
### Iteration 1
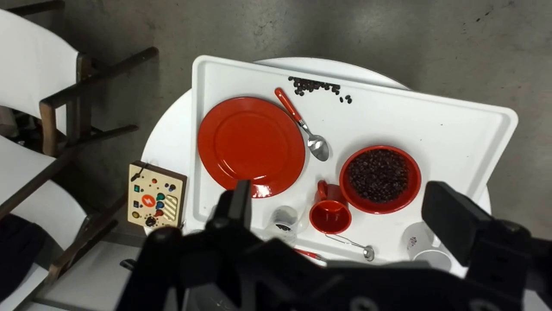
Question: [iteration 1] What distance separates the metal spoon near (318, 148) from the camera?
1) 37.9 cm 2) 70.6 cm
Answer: 2) 70.6 cm

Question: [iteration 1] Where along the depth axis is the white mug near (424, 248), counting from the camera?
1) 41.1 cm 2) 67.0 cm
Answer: 2) 67.0 cm


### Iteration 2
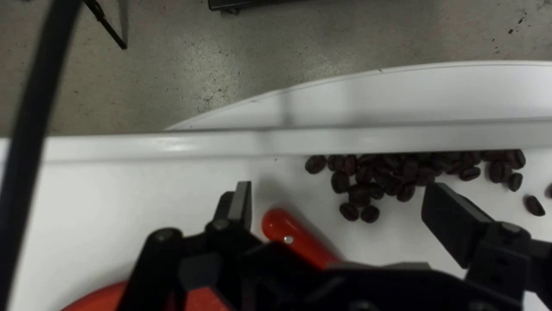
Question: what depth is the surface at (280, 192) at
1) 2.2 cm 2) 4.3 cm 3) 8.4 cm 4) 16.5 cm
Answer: 4) 16.5 cm

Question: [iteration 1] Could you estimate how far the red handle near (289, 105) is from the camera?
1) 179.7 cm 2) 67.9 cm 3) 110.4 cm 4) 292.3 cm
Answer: 2) 67.9 cm


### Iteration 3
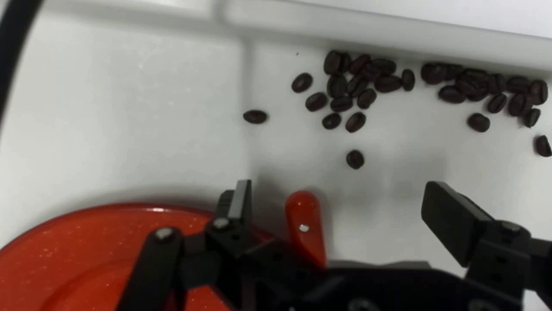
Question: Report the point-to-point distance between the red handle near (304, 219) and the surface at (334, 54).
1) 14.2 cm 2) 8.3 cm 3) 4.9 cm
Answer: 2) 8.3 cm


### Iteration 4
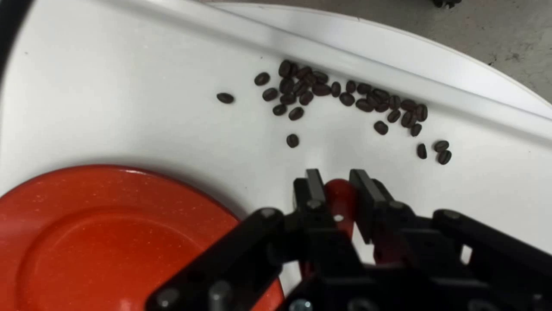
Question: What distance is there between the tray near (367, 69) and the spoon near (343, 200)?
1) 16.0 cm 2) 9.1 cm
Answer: 2) 9.1 cm

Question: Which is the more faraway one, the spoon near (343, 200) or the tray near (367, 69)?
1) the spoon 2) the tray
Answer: 2) the tray

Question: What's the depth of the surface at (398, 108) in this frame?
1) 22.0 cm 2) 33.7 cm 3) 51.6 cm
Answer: 1) 22.0 cm

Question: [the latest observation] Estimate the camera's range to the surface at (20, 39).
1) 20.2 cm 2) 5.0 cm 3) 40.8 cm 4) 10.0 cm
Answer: 1) 20.2 cm


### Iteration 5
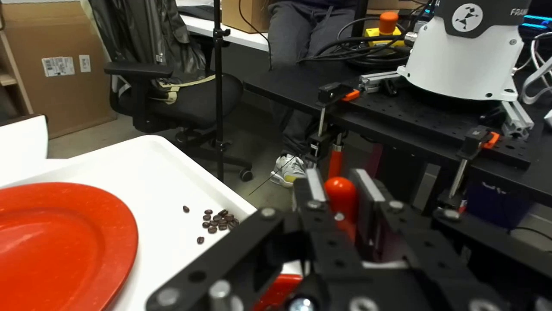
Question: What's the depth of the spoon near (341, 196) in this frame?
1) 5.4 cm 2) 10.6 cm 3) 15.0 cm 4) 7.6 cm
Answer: 3) 15.0 cm

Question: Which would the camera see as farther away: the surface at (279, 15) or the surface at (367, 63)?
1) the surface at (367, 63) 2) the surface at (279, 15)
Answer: 2) the surface at (279, 15)

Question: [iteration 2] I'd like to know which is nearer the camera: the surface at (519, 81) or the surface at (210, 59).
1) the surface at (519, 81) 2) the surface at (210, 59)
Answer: 1) the surface at (519, 81)

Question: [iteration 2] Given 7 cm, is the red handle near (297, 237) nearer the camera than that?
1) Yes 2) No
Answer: 2) No

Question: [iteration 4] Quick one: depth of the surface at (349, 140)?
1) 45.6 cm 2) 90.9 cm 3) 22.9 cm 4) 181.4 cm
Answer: 3) 22.9 cm

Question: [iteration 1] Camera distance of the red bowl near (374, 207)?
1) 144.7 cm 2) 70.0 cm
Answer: 2) 70.0 cm

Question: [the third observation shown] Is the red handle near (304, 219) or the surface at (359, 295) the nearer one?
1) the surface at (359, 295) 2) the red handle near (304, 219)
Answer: 1) the surface at (359, 295)

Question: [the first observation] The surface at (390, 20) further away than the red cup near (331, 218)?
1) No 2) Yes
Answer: 2) Yes

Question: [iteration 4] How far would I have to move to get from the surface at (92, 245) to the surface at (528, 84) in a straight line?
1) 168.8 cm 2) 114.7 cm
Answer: 2) 114.7 cm

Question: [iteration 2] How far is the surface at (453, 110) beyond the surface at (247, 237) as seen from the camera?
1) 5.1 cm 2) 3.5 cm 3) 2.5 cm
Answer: 1) 5.1 cm

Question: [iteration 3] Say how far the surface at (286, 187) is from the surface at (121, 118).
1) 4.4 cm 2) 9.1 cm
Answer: 2) 9.1 cm

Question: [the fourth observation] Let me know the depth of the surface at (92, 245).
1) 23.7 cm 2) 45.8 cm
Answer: 1) 23.7 cm

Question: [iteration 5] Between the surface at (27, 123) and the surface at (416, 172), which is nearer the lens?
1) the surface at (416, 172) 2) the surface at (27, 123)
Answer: 1) the surface at (416, 172)

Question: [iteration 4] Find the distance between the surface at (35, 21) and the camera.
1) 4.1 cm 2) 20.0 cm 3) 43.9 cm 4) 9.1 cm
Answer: 2) 20.0 cm

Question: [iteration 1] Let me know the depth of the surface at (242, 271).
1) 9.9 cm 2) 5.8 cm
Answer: 1) 9.9 cm

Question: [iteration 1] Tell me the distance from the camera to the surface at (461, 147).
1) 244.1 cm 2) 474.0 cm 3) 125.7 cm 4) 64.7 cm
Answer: 4) 64.7 cm

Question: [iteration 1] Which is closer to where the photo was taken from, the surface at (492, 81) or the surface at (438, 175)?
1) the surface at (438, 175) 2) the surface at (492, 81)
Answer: 1) the surface at (438, 175)

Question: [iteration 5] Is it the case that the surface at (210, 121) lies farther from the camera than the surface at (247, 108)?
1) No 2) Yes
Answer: 1) No

